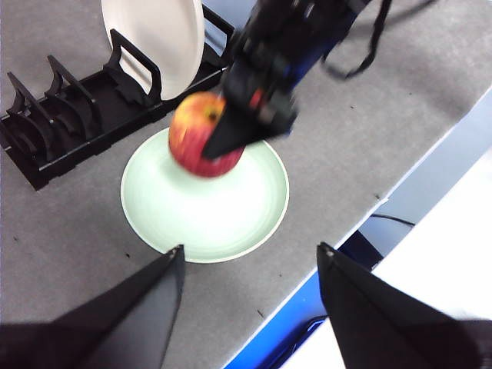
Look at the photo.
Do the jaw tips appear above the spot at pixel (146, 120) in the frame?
no
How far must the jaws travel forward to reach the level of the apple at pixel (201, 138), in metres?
~0.175 m
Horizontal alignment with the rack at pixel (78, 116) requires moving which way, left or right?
left
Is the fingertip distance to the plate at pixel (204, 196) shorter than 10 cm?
no
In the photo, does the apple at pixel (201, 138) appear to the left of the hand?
yes
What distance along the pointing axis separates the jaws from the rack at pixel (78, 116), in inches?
~13.6 in
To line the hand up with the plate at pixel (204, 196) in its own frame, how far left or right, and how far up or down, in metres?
0.060 m to the left / 0.095 m down
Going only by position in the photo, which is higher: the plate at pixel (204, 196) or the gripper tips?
the plate at pixel (204, 196)
